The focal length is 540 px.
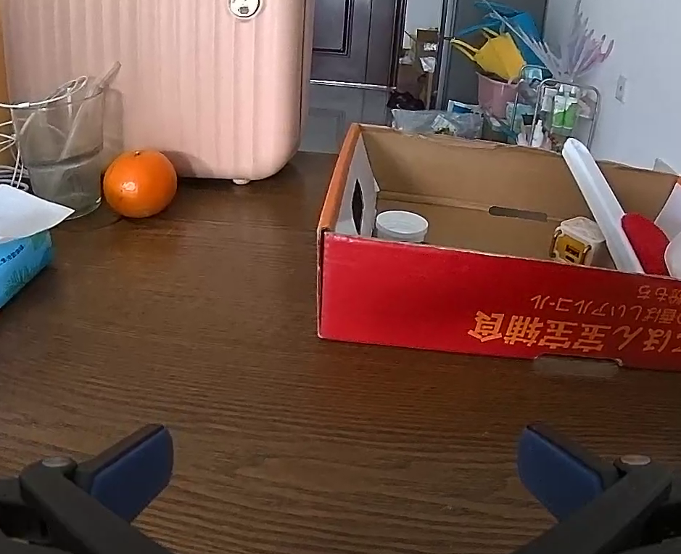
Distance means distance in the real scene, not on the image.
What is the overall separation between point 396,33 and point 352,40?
38.9cm

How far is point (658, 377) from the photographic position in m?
0.30

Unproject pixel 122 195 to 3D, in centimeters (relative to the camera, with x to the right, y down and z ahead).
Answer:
(-18.0, -6.8, 42.0)

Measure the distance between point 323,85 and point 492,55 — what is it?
7.688 feet

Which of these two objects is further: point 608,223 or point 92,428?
point 608,223

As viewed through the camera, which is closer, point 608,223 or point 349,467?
point 349,467

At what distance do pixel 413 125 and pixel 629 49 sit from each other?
128.2 cm

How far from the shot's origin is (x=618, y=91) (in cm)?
169.3

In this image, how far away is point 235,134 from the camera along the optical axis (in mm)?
475

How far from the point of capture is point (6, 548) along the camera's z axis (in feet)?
0.19

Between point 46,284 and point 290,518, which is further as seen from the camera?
point 46,284

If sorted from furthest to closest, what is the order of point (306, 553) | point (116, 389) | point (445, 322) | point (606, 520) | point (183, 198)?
point (183, 198) > point (445, 322) > point (116, 389) > point (306, 553) > point (606, 520)

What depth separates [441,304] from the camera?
294 millimetres

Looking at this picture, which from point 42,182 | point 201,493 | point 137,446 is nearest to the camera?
point 137,446

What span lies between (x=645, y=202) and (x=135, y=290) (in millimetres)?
466

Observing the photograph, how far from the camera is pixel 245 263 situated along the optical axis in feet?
1.28

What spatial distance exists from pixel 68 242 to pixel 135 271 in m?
0.09

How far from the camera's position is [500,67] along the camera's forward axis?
7.961 feet

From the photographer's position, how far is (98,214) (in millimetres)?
450

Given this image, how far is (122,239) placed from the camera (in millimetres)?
411

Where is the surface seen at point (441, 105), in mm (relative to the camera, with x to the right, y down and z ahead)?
(588, -1008, 3044)

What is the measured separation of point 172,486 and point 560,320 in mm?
224

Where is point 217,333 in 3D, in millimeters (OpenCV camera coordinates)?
(-74, 34, 319)
